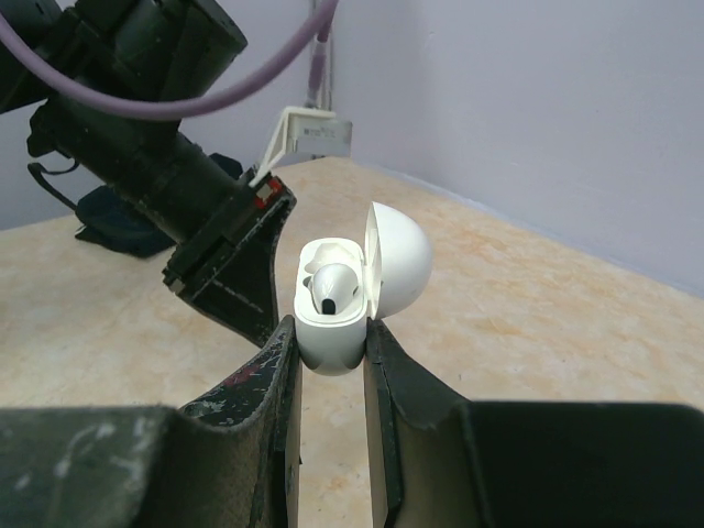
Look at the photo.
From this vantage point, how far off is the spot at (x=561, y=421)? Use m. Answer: 0.033 m.
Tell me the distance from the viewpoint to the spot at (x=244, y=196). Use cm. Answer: 26.3 cm.
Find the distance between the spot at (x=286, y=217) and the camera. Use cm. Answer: 28.1 cm.
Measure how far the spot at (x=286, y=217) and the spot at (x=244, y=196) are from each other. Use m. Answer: 0.031 m.
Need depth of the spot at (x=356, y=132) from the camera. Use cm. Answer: 90.9 cm.
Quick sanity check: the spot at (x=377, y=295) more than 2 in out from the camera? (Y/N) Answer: Y.
